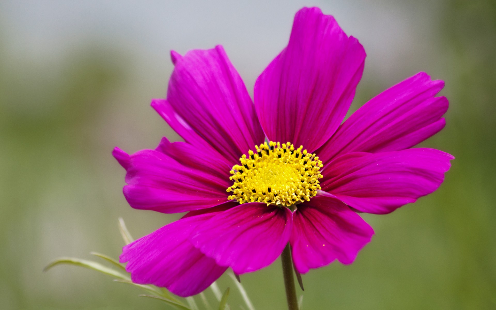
1. Need the farther of the magenta petal at (310, 82) and the flower stem at (289, 279) from the camera.
It would be the magenta petal.
2. Can you tell how far the pink cosmos flower at (277, 169) is from the camera?
13.6 centimeters from the camera.
3. Please estimate how far the thin green leaf at (86, 265) lies from the pink cosmos flower at (277, 169).
Just about 4.3 centimeters.
4. Looking at this photo, what's the depth of the yellow disc floret at (276, 175)?
I'd say 13.4 centimeters.
5. Quick one: depth of the point at (173, 168)?
Around 13.1 centimeters.
